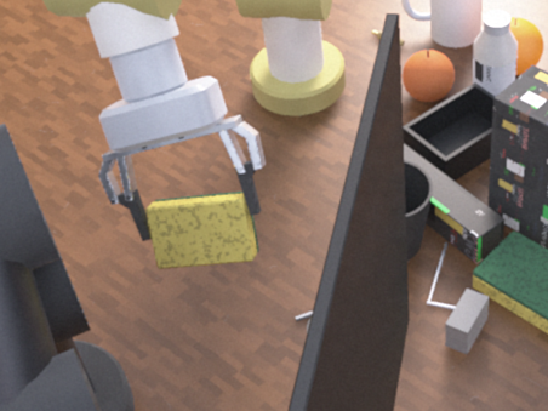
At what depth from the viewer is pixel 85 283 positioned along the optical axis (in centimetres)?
110.1

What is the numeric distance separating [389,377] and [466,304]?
24.6cm

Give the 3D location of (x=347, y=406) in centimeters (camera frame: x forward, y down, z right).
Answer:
(56.3, 11.1, 4.0)

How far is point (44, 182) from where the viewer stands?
1.213 metres

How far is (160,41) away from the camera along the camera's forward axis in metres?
0.847

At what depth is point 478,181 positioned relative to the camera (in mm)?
1134

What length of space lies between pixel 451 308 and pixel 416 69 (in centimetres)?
31.6

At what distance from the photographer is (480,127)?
118.6 centimetres

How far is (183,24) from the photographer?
138.9cm

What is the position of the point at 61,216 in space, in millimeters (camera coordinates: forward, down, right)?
(1172, 12, -240)

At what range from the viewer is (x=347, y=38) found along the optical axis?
1.331m

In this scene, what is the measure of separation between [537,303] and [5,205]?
0.519m

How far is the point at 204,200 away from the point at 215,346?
0.651 feet

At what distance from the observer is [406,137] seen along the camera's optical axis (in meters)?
1.150
